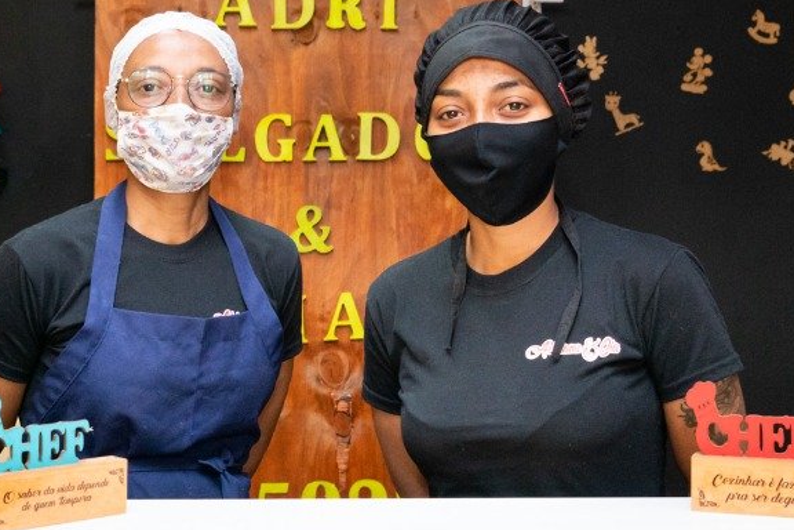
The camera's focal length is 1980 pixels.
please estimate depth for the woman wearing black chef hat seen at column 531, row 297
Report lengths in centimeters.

266.0 centimeters

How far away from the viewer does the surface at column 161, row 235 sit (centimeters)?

292.6 centimeters

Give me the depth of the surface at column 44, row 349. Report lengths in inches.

112.5 inches

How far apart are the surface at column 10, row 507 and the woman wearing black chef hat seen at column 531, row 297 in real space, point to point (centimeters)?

103.4 centimeters

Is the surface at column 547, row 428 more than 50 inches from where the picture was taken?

yes

